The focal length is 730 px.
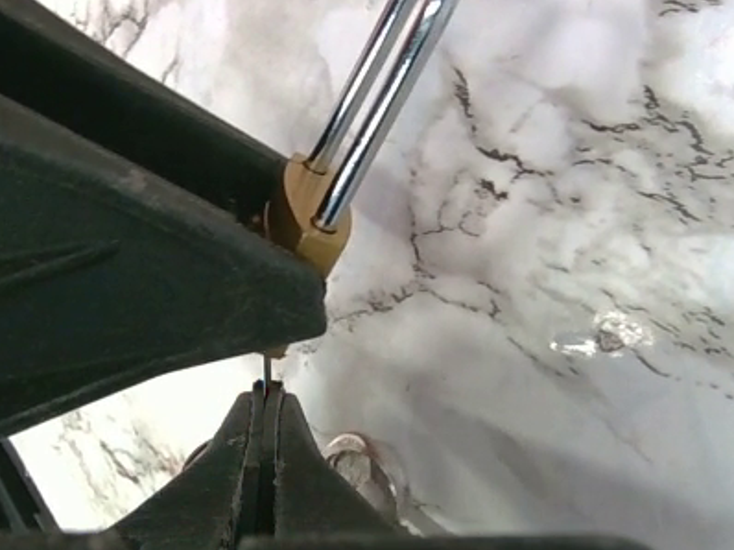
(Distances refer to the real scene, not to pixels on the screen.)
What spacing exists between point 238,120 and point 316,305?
0.104 metres

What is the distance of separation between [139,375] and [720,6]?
0.107 metres

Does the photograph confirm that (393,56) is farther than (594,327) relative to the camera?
No

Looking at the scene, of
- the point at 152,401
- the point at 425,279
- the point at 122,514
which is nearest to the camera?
the point at 425,279

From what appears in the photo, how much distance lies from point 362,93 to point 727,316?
0.069 metres

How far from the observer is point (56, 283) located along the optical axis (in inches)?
4.01

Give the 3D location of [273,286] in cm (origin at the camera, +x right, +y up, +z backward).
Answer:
(-1.4, -0.2, -11.0)

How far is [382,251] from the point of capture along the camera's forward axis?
16.9 cm

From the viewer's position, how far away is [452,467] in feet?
0.518

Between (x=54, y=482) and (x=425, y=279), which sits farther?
(x=54, y=482)

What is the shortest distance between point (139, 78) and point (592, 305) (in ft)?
0.296

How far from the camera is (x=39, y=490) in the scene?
12.90 inches

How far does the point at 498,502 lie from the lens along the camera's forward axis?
15.1 cm

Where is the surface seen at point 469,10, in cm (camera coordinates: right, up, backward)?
(2.0, 5.3, -15.0)

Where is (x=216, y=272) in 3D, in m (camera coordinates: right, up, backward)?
(-0.022, 0.000, -0.107)

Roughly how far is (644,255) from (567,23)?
0.145ft

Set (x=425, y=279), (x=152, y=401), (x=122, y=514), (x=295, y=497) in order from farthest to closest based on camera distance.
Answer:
(x=122, y=514) → (x=152, y=401) → (x=425, y=279) → (x=295, y=497)

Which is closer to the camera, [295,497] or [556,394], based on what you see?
[295,497]

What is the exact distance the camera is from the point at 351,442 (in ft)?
0.587

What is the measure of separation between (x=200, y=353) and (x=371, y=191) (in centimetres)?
7.0

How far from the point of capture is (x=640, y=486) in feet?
0.427

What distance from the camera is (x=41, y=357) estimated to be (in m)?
0.108

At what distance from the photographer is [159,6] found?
0.748ft
